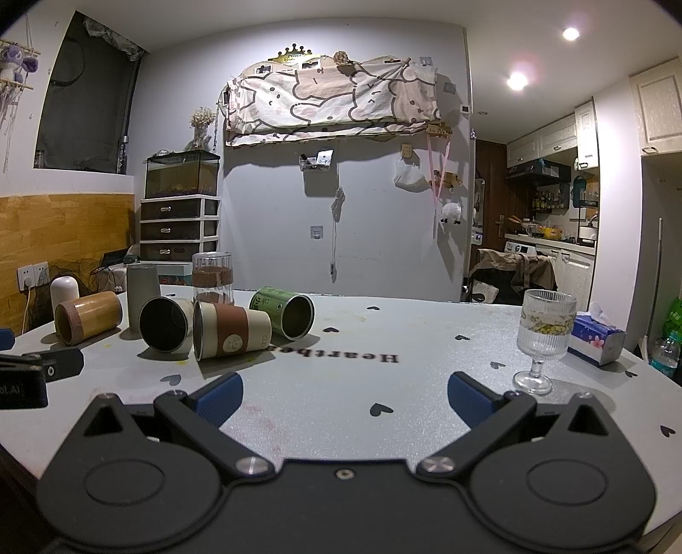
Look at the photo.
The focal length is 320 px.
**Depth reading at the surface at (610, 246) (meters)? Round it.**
1.4 m

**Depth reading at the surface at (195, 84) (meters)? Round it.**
1.2 m

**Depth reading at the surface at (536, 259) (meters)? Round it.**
1.2 m

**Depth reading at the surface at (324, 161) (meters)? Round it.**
1.2 m

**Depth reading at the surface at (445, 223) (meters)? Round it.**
1.3 m

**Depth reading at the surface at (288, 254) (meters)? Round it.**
1.4 m

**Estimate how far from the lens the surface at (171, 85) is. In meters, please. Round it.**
1.2 m

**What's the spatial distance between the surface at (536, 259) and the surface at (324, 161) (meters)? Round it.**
1.0 m

